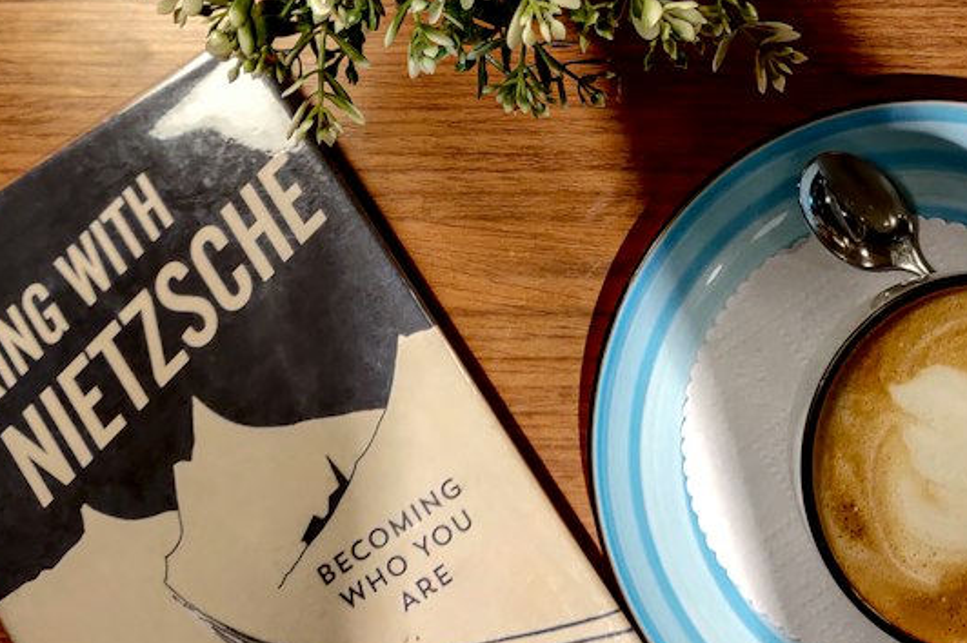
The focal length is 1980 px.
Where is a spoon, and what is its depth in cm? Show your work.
Position in the image: (862, 215)
Endpoints: (807, 162), (929, 275)
Size in the image = sqrt((929 - 807)^2 + (275 - 162)^2) = 166 px
Physical size: about 3.9 cm
Depth = focal length * physical size / size in the image = 1980 * 3.9 / 166 = 46.5 cm
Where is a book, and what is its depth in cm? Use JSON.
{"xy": [249, 533], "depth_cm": 47.6}
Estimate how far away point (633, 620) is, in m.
0.469
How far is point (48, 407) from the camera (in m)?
0.480
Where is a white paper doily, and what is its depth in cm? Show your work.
Position in the image: (769, 424)
Endpoints: (766, 622), (820, 244)
Size in the image = sqrt((820 - 766)^2 + (622 - 244)^2) = 382 px
Physical size: about 9.1 cm
Depth = focal length * physical size / size in the image = 1980 * 9.1 / 382 = 47.2 cm
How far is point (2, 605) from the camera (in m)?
0.475
